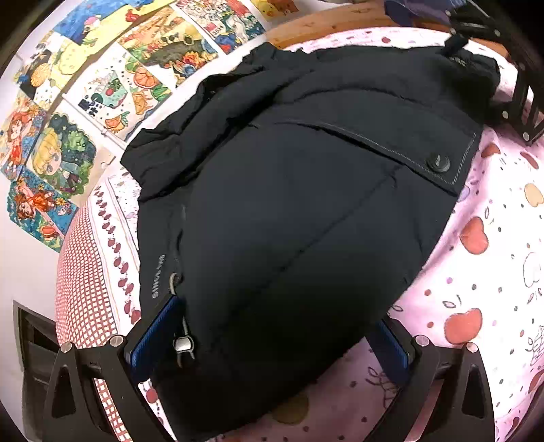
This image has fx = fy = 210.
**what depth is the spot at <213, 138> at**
About 296 mm.

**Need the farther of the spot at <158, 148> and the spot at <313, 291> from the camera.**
The spot at <158, 148>.

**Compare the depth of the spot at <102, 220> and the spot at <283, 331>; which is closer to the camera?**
The spot at <283, 331>.

